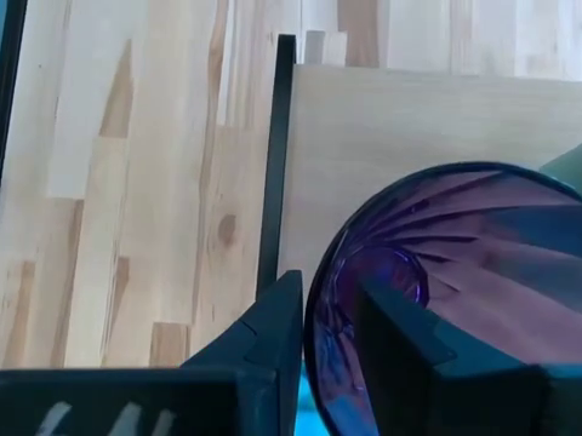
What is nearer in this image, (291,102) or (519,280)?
(519,280)

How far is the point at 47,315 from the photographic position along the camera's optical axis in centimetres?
40.8

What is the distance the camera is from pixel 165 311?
0.404 meters

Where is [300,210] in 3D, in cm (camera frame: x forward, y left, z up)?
(25.9, -0.6, 0.5)

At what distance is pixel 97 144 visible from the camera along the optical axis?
425 mm

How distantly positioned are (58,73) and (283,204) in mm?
342

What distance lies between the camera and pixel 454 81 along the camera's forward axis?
0.868 ft

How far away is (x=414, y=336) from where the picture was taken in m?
0.068

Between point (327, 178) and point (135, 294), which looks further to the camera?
point (135, 294)

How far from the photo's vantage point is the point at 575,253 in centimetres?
11.5

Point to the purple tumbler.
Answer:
[480,302]

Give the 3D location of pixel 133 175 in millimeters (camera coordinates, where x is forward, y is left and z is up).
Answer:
(420, 168, 46)

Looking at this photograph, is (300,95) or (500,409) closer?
(500,409)

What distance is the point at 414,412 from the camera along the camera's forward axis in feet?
0.213

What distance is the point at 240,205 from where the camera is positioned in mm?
412

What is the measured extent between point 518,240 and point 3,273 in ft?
1.571

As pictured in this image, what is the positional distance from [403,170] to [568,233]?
5.87 inches

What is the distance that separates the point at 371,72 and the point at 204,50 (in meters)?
0.238
